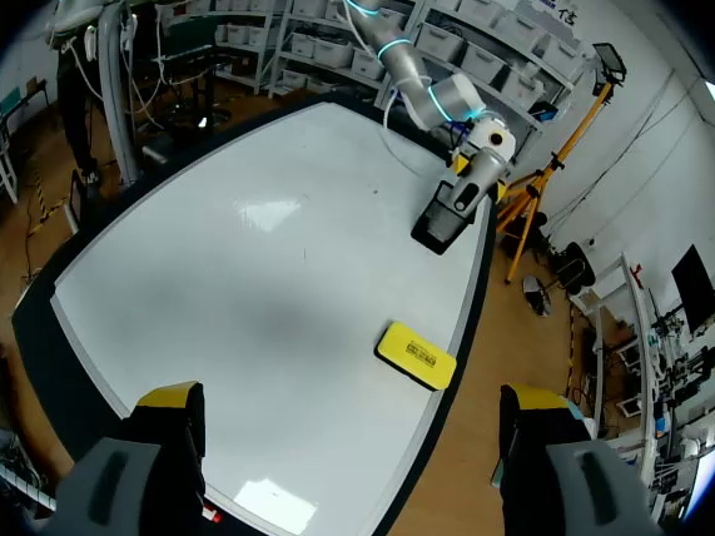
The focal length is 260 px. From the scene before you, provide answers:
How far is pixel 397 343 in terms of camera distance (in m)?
0.322

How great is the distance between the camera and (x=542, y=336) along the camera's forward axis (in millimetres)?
1564

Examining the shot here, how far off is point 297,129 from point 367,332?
0.513m

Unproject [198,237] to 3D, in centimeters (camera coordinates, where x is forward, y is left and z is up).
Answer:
(34.6, 24.0, 4.8)

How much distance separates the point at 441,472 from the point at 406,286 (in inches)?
43.07

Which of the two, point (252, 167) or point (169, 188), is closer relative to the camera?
point (169, 188)

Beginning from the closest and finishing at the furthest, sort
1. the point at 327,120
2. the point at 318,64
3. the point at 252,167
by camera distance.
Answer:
1. the point at 252,167
2. the point at 327,120
3. the point at 318,64

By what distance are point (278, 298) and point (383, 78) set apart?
2.105 m

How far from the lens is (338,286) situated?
0.374 metres

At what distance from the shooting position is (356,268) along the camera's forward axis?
0.399 m

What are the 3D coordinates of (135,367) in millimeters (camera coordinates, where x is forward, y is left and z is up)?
(220, 271, -120)

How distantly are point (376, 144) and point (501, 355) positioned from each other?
138.9 cm

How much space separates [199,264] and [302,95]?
2272 millimetres

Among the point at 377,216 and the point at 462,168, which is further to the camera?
the point at 377,216

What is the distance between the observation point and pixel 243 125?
0.532m

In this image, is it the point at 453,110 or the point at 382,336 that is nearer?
the point at 382,336

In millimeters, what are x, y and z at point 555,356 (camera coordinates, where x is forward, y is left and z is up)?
(1499, -1500, -653)

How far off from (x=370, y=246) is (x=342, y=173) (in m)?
0.190

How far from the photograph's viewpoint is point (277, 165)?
48.2 cm

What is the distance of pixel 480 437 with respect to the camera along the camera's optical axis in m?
1.047

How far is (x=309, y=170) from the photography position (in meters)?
0.497

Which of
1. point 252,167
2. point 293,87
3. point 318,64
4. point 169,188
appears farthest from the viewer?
point 293,87

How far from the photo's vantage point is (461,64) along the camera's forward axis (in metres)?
1.361
